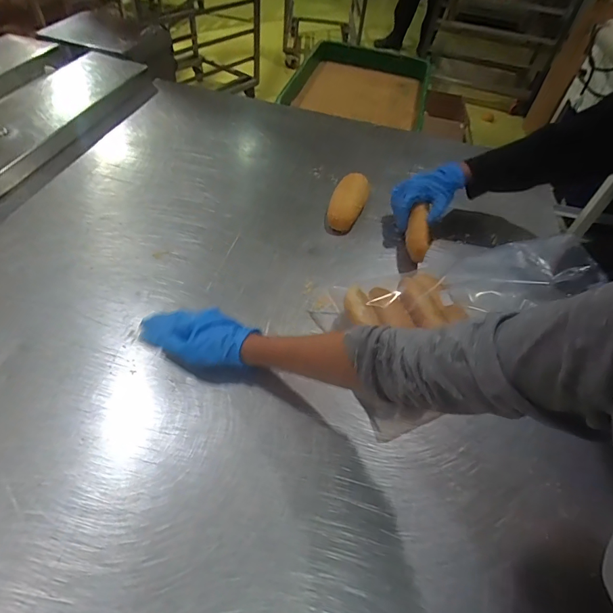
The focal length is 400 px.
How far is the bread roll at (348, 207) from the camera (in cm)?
77.3
